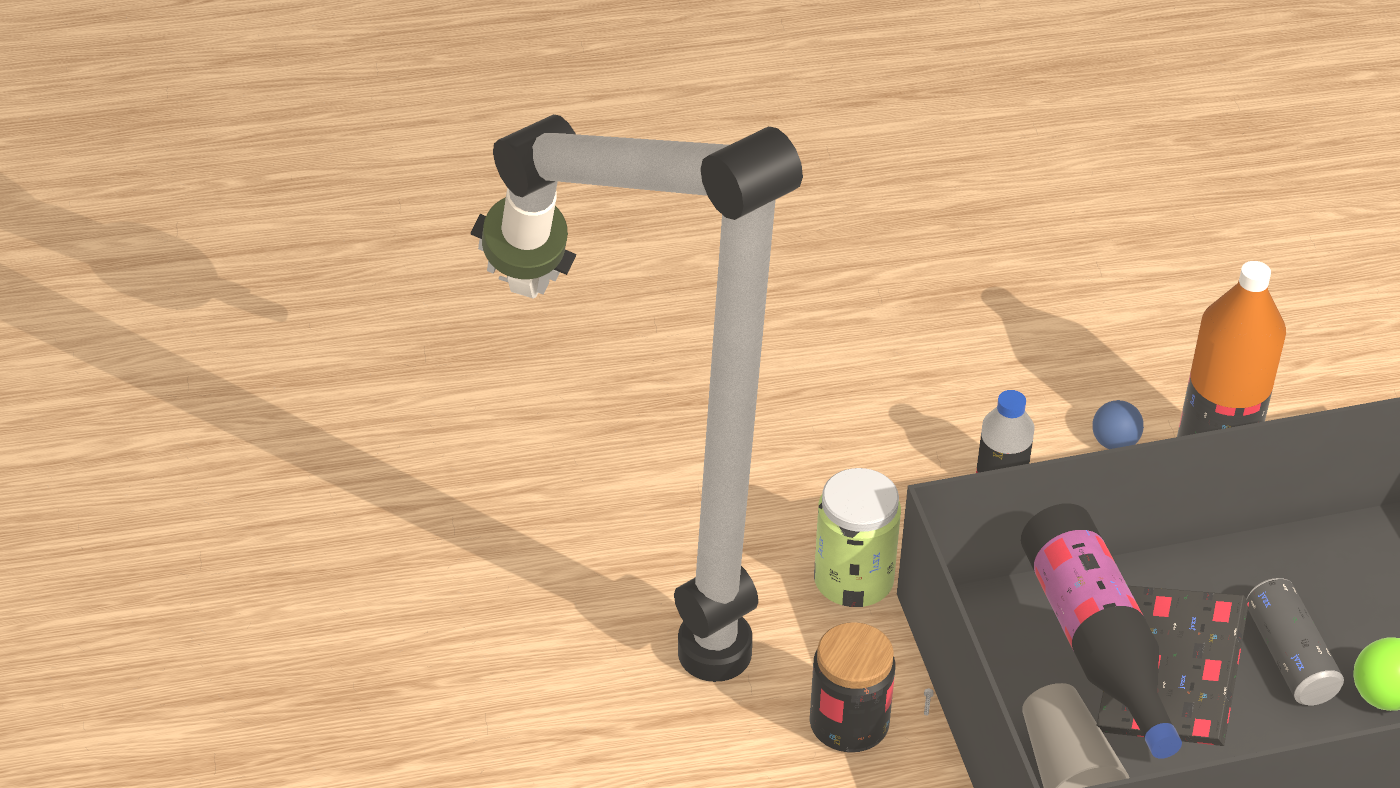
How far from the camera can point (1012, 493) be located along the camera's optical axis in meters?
2.575

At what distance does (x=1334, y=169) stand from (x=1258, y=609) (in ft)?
2.592

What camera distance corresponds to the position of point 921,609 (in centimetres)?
256.2

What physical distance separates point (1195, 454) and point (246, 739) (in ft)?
3.336

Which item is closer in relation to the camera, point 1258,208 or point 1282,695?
point 1282,695

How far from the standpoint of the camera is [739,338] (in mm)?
2213

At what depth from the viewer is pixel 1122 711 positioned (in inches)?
96.18

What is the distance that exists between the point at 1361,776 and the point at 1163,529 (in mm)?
402

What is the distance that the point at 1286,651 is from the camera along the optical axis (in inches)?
100.23

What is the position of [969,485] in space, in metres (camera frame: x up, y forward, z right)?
(-0.093, 2.549, 0.275)

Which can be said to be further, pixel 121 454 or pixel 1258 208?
pixel 1258 208

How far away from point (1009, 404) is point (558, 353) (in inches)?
21.77

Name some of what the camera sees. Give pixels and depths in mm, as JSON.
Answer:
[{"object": "jar", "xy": [852, 687], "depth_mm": 2431}, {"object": "bottle", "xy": [1006, 434], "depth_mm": 2678}]

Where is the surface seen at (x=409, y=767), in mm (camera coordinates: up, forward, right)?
(-372, 2489, -289)

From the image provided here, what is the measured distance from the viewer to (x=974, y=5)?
339.2 centimetres

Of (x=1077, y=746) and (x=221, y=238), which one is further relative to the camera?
(x=221, y=238)

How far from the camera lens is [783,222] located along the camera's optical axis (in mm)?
3074

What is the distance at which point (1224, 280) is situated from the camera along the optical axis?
118.39 inches
